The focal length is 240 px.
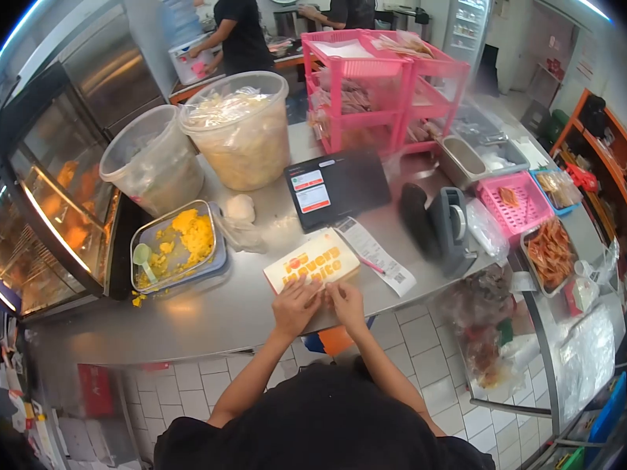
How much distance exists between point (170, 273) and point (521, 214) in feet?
3.50

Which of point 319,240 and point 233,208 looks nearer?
point 319,240

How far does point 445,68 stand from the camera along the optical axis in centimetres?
44.7

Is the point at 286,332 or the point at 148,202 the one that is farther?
the point at 148,202

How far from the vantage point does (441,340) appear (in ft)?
3.50

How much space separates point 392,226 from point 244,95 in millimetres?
540

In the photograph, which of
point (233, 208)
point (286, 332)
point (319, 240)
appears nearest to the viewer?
point (286, 332)

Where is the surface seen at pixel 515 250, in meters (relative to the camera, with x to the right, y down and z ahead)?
(0.572, 0.039, 0.508)

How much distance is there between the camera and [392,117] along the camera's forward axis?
534 mm

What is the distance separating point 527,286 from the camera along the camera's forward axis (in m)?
0.47

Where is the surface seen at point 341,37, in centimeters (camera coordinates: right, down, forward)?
(7.9, -57.9, 52.7)

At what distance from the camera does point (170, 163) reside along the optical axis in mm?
577

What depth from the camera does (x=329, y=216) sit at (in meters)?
0.61

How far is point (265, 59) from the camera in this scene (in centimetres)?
107.4

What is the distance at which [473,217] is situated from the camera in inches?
21.69

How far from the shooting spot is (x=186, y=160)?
598 mm

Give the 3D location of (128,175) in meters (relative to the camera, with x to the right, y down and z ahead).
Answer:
(-0.519, -0.172, 0.514)

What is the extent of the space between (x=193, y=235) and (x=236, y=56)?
1086 millimetres

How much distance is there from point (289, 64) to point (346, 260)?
143.5cm

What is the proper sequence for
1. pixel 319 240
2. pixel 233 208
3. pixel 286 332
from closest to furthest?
1. pixel 286 332
2. pixel 319 240
3. pixel 233 208

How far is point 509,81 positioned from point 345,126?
10.282 feet

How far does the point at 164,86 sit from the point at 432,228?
1693mm

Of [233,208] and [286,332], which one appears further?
[233,208]
